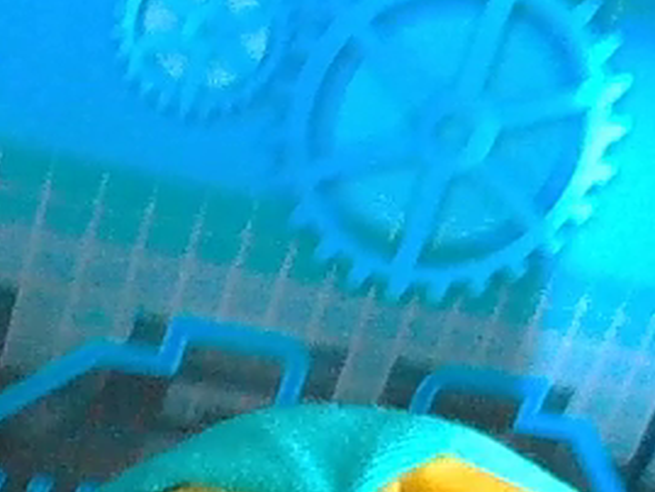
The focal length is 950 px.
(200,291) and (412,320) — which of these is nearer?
(200,291)

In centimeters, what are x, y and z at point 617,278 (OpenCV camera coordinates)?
(24.7, 2.7, 81.1)

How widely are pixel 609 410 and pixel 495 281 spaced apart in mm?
184

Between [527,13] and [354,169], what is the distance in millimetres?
175

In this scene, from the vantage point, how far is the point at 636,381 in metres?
0.861

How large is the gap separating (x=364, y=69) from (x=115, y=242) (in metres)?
0.222

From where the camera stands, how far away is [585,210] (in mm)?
776

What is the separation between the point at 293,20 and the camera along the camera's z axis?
0.659 metres

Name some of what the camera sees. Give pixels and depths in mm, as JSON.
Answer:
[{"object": "teal shirt", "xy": [290, 446], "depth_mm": 87}]

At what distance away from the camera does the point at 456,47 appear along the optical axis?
0.693 meters

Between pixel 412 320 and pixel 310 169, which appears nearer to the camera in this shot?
pixel 310 169

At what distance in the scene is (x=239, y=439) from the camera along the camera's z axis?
9.0 cm

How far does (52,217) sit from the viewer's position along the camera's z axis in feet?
2.240

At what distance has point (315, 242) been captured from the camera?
737mm

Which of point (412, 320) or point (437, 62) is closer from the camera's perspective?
point (437, 62)

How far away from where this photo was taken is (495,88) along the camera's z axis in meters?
0.714

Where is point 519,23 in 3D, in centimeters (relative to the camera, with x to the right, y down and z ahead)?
(14.4, -16.7, 69.5)

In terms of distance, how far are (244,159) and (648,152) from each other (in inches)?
13.00
